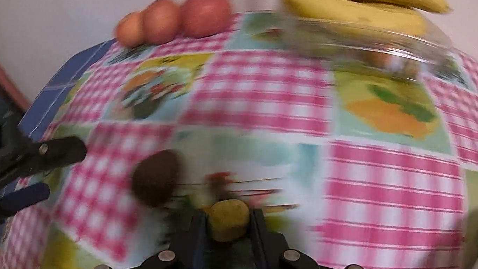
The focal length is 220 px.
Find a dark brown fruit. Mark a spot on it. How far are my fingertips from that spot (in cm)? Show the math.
Where the fingertips would meet: pixel (227, 219), depth ≈ 12.9 cm
Dark brown fruit: pixel (155, 176), depth ≈ 13.4 cm
Forward = object depth - fingertip depth = 13.4 - 12.9 = 0.5 cm
Right of the fingertips ≈ -4.6 cm
Down from the fingertips ≈ -2.6 cm
Total distance = sqrt(forward^2 + right^2 + down^2) = sqrt(0.5^2 + (-4.6)^2 + (-2.6)^2) = 5.3 cm
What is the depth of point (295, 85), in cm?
17.2
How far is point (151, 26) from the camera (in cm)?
26.6
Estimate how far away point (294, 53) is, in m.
0.20
